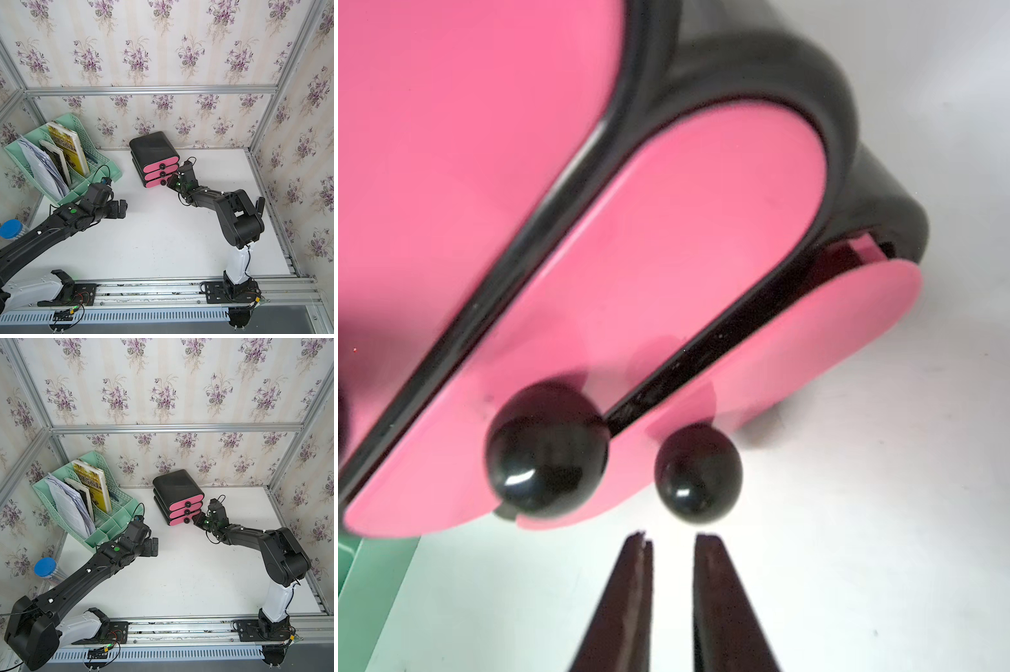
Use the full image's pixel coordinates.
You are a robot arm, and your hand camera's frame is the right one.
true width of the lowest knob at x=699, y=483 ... 2.6 cm.
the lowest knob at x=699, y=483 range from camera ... 12.7 cm.
